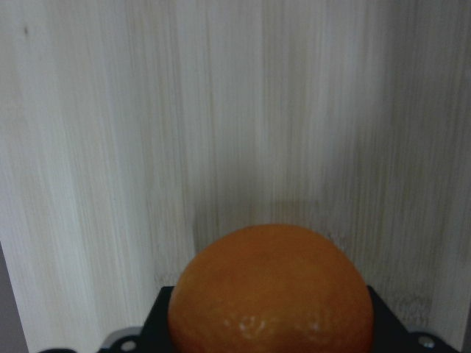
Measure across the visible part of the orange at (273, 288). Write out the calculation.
True size ≈ 7.0 cm
Endpoints: (174, 288), (366, 288)
Apparent size = 366 − 174 = 192 px
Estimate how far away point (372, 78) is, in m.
0.131
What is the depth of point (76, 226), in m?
0.177
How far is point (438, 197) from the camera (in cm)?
13.9
